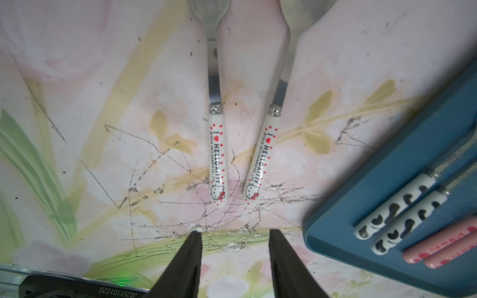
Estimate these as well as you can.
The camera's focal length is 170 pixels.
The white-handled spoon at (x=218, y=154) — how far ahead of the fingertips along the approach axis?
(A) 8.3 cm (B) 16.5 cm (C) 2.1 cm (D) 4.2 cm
(D)
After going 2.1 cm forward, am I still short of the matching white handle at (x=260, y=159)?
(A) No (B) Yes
(B)
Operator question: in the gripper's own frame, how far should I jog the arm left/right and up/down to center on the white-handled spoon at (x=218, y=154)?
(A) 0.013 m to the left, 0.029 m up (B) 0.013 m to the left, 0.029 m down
(A)
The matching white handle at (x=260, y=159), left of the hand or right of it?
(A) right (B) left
(A)
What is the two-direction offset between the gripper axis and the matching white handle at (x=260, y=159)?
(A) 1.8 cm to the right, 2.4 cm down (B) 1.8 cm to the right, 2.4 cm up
(B)
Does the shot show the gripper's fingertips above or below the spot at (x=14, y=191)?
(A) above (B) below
(B)
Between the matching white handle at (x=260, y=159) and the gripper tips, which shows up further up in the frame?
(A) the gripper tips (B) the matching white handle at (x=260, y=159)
(B)
